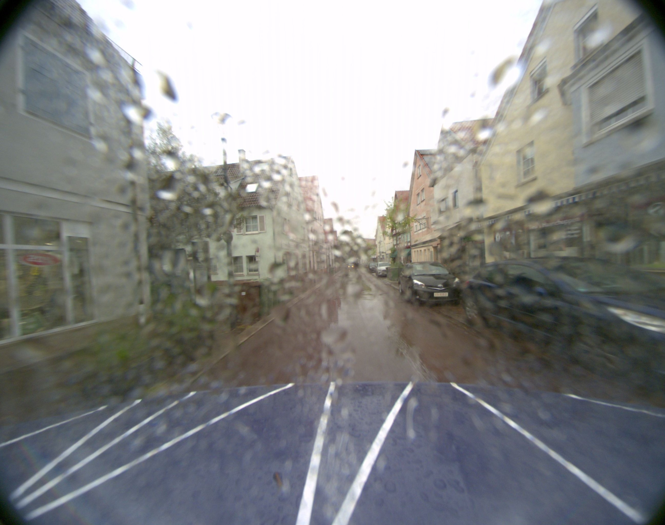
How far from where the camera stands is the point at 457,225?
15712 millimetres

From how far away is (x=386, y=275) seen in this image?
23630 millimetres

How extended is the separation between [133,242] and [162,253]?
15.4 ft

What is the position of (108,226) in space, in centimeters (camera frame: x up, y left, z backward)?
(87, 513, -530)

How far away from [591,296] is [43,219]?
997 centimetres

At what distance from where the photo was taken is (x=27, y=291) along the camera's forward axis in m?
4.34

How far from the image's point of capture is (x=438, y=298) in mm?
7500

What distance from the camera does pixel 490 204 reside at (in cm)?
1223

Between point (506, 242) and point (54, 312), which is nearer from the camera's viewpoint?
point (54, 312)

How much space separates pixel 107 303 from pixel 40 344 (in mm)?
1204

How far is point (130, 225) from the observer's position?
5619 mm

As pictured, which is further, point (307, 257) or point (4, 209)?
point (307, 257)

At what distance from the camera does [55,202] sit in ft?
14.5

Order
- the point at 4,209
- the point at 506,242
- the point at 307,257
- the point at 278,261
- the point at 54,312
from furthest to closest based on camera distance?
the point at 307,257 → the point at 278,261 → the point at 506,242 → the point at 54,312 → the point at 4,209

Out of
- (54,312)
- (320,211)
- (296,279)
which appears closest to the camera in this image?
(54,312)

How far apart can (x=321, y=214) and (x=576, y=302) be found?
114 feet

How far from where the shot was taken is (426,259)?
24977 mm

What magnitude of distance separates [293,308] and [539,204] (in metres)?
10.3

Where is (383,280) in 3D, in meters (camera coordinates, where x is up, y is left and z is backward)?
(-1.39, -4.44, -20.96)

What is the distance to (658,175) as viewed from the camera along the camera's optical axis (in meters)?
5.27

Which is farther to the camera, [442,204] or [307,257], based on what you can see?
[307,257]

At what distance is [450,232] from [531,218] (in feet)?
26.6

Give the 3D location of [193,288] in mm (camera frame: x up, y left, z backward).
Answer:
(-903, 5551, -9219)
